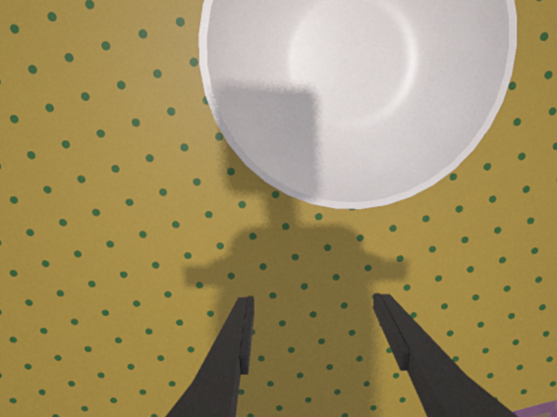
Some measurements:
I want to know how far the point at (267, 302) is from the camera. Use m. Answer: 0.229 m.
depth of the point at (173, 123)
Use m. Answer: 0.202 m.
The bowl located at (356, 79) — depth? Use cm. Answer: 19.6 cm.
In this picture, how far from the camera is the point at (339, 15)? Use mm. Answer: 188 mm.
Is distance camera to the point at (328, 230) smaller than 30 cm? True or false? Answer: True.
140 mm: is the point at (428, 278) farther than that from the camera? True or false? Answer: True.
